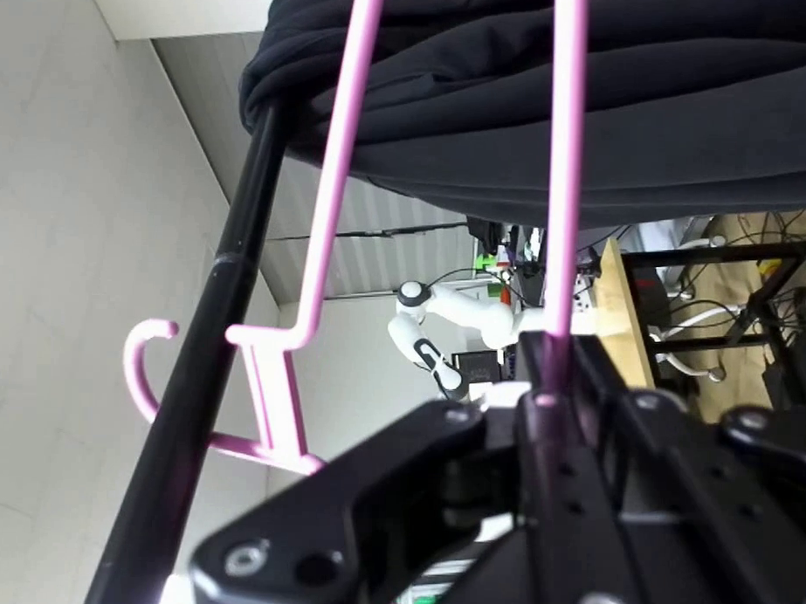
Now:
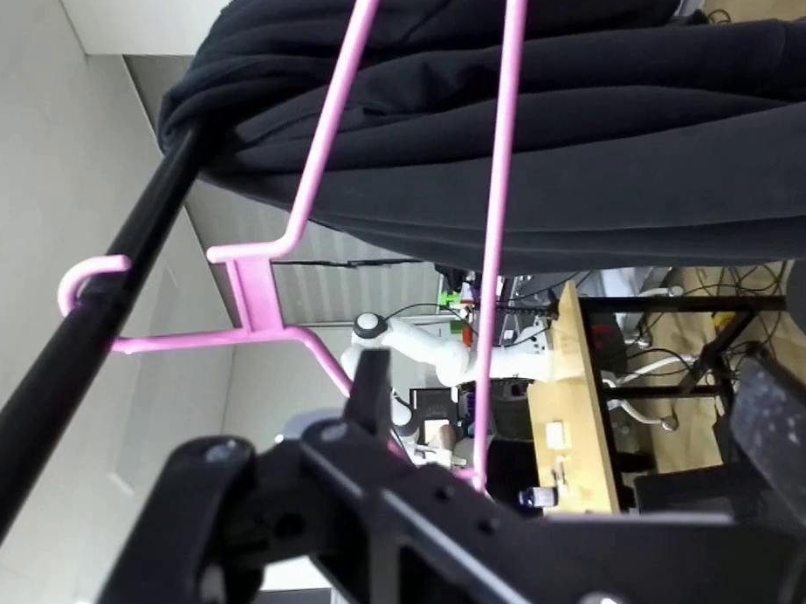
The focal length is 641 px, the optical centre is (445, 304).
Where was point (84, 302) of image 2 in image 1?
[217, 273]
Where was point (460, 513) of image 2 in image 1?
on the gripper
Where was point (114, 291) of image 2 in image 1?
[240, 260]
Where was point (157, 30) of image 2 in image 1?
[180, 11]
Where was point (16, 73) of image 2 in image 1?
[55, 65]
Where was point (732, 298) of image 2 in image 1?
[778, 245]
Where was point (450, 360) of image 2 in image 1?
[495, 322]
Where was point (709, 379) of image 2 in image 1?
[757, 328]
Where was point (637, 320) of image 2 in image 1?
[678, 273]
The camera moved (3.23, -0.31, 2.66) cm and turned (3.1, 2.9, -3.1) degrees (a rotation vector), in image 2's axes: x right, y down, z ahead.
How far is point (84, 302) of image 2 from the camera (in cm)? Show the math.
In image 1: (217, 273)
Lens distortion: small
With the camera's turn undone = (217, 273) rotated by (-3.1, -2.9, 3.1) degrees = (181, 294)
Disparity in x = 181 − 84 = 97 px
Pixels from centre = 181 − 445 = -264 px
Depth = (focal length × move right − pixels from centre × move ahead) ÷ disparity = (641 × 3.23 − (-264) × 2.66) ÷ 97 = (2070.43 − (-702.24)) ÷ 97 = 2772.67 ÷ 97 = 28.6 cm
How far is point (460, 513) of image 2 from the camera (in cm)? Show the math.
In image 1: it moves with the camera, so can't triangulate
Estimated depth ≈ 8.8 cm
